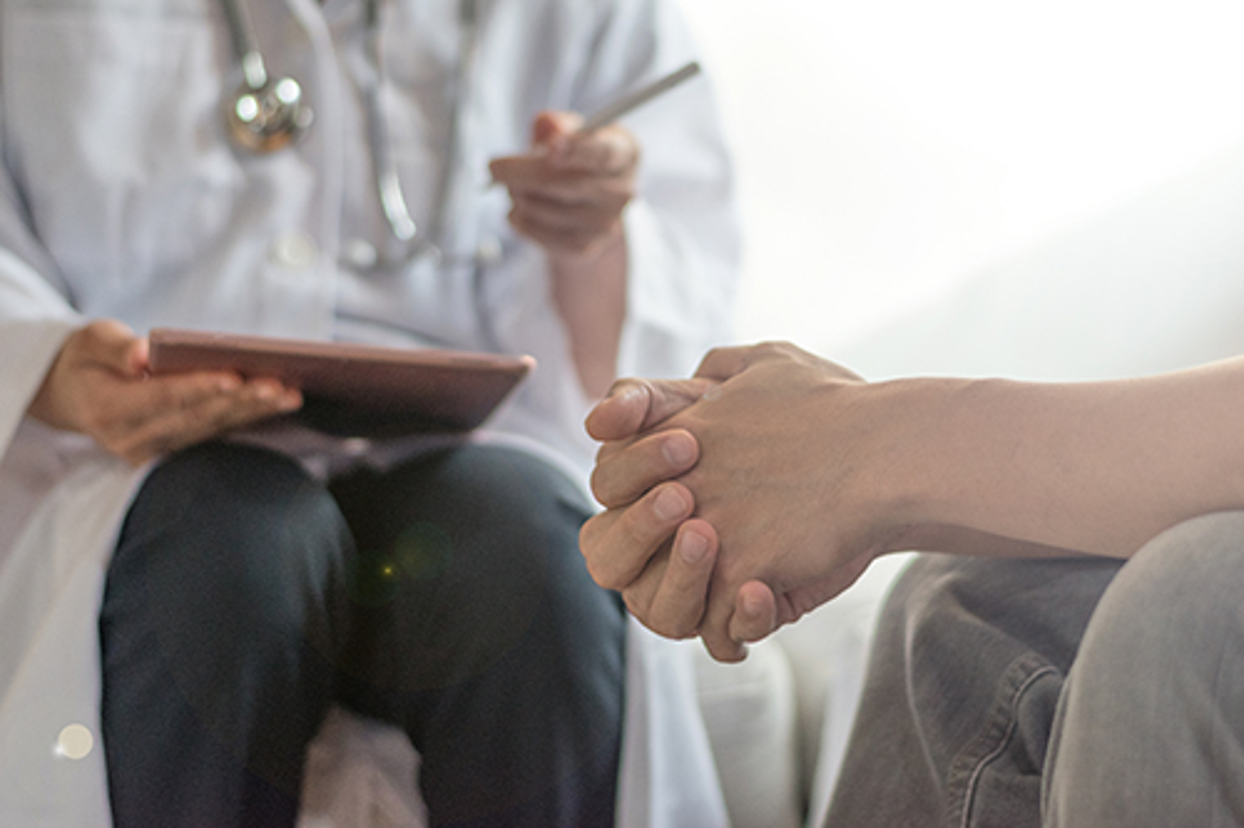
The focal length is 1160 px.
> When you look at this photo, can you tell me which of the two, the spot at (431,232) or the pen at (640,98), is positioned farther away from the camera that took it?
The spot at (431,232).
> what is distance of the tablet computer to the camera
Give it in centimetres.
61.0cm.
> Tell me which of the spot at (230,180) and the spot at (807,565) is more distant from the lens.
The spot at (230,180).
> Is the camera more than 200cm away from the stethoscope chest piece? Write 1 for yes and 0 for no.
0
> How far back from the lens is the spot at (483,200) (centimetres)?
85.1cm.
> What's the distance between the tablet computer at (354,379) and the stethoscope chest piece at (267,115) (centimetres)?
24.2cm.
